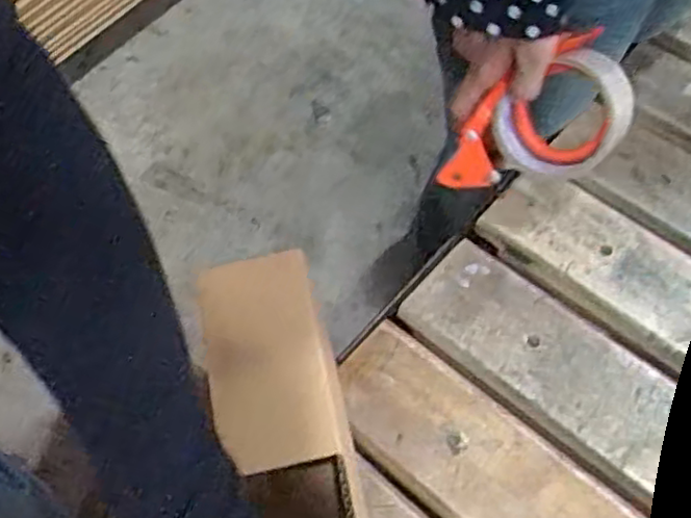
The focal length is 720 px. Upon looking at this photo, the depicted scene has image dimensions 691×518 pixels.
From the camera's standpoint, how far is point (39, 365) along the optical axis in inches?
13.27

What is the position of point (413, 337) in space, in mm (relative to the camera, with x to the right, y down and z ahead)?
(53, 61, 564)

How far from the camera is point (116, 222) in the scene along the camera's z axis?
33.2 cm

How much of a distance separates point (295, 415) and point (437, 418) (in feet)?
0.403

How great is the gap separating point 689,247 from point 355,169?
2.601 feet

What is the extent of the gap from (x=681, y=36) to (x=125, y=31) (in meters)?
1.183

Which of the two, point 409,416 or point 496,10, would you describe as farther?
point 409,416

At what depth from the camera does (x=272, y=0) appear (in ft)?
4.835

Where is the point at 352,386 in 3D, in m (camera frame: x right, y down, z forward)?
(0.005, 0.095, 0.542)

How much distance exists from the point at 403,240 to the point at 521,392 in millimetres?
733

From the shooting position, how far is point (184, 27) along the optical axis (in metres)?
1.510

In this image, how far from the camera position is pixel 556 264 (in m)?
0.576

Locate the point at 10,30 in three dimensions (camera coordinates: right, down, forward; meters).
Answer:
(-0.132, -0.090, 0.286)

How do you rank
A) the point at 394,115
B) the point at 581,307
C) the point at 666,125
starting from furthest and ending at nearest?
the point at 394,115 > the point at 666,125 > the point at 581,307

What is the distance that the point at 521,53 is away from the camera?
0.448 meters

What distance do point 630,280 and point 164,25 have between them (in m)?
1.231

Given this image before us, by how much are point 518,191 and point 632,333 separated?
146 mm

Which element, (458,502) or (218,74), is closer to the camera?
(458,502)

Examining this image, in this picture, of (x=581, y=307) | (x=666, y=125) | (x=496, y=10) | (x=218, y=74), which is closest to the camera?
(x=496, y=10)

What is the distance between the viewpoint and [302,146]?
1362 mm

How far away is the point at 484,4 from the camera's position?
43.4 centimetres

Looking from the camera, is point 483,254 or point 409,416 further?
point 483,254

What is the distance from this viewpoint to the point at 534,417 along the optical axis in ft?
1.713
